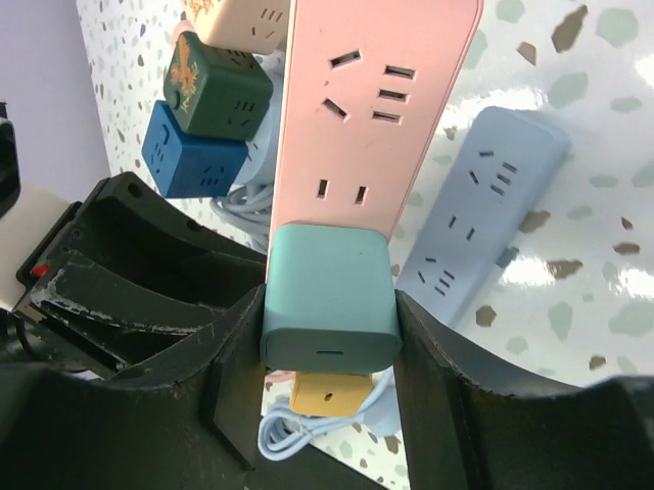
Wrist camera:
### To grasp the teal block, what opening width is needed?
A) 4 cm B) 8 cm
A)

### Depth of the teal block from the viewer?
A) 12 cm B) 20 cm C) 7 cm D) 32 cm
A)

